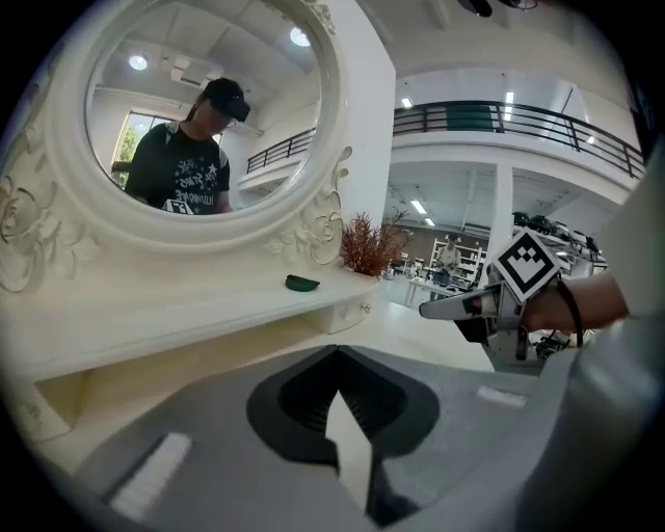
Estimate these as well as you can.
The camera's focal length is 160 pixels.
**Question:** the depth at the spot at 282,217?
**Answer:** 25 cm

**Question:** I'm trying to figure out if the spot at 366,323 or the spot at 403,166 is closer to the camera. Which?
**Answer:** the spot at 366,323

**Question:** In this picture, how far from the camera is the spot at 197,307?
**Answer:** 13 cm

